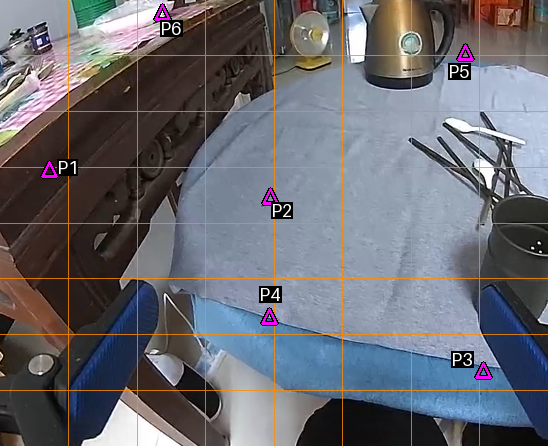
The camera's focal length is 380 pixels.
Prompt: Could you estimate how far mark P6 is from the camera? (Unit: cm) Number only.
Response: 69.5

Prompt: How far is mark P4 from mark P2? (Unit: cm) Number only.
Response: 19.7

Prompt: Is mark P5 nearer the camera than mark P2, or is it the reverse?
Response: mark P2

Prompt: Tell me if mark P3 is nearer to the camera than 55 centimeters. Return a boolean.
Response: True

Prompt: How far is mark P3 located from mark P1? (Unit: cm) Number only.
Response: 43.4

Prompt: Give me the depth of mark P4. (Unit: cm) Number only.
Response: 35.6

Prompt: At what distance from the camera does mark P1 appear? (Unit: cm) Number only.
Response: 32.4

